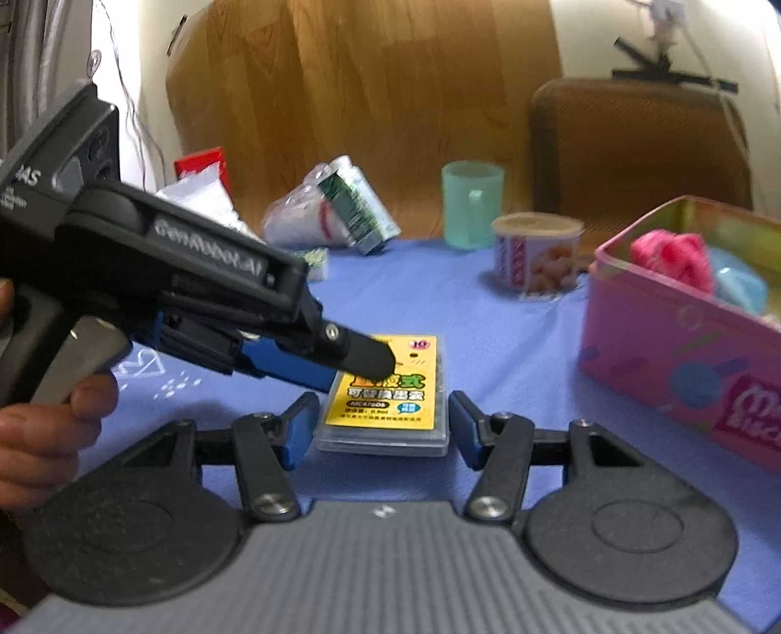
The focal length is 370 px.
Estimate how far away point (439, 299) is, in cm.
29.9
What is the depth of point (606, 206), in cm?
40.2
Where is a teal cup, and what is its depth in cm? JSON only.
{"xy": [470, 204], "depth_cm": 40.3}
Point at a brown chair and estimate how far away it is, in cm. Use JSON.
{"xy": [634, 141], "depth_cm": 35.2}
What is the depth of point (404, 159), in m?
0.53
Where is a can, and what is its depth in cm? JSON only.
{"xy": [537, 254], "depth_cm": 27.3}
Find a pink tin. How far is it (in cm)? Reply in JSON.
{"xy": [683, 330], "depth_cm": 12.0}
